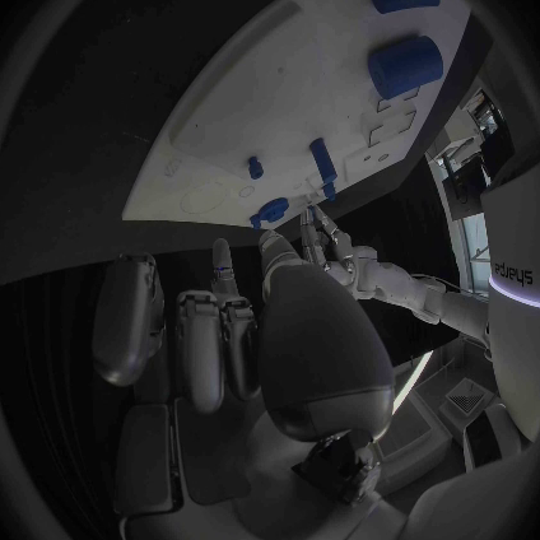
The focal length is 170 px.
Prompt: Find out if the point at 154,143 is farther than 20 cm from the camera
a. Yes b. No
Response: b

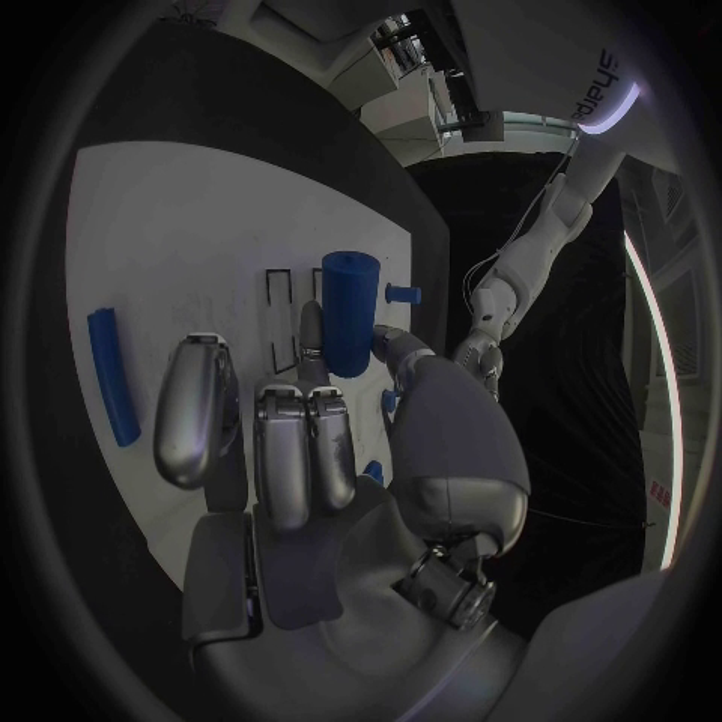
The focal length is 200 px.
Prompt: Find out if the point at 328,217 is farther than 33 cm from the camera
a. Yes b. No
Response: b

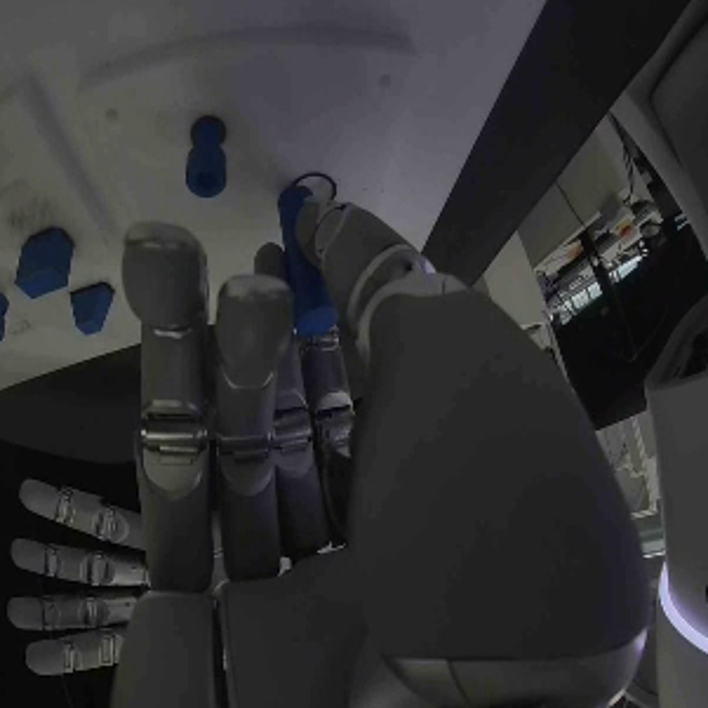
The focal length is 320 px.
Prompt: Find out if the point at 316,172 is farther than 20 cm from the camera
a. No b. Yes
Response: a

